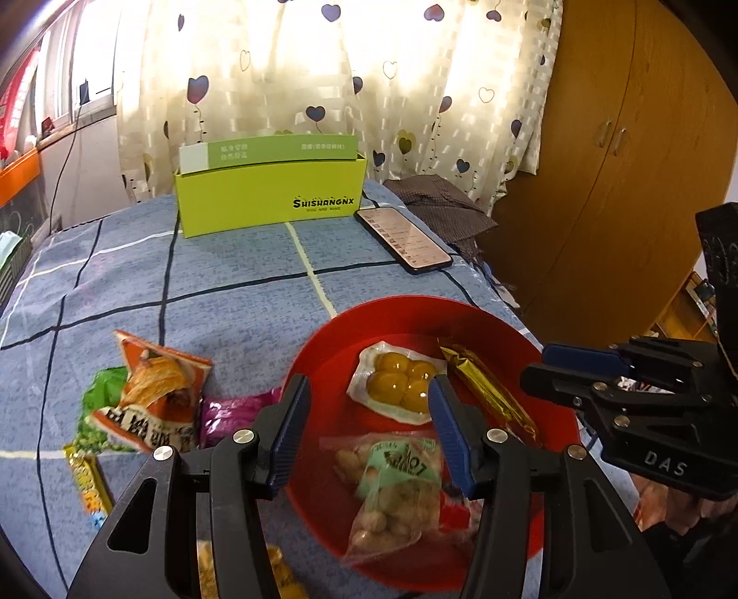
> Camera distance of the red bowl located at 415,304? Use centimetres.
roughly 23.4 cm
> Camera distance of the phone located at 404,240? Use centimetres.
roughly 38.1 cm
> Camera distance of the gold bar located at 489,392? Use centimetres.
roughly 20.7 cm
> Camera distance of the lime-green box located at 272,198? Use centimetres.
roughly 35.1 cm
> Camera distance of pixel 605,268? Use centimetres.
roughly 61.9 cm
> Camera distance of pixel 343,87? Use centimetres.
roughly 50.7 cm
